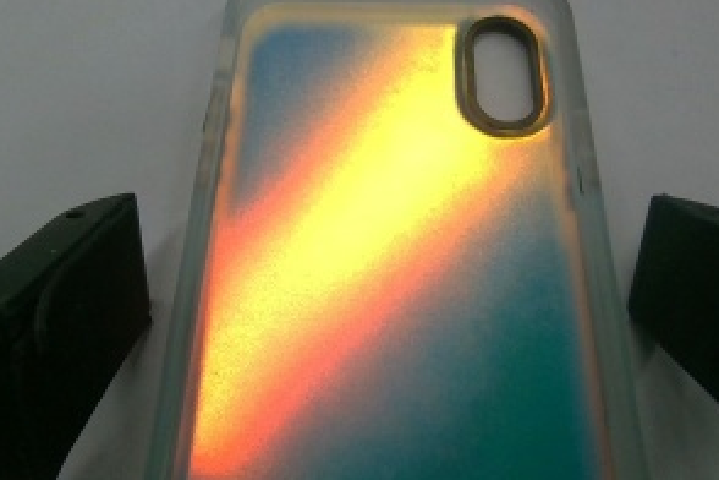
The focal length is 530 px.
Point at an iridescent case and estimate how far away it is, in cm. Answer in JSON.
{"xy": [394, 368], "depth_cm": 9.2}
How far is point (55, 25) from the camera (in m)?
0.125
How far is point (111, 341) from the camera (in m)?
0.075
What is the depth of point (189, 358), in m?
0.092
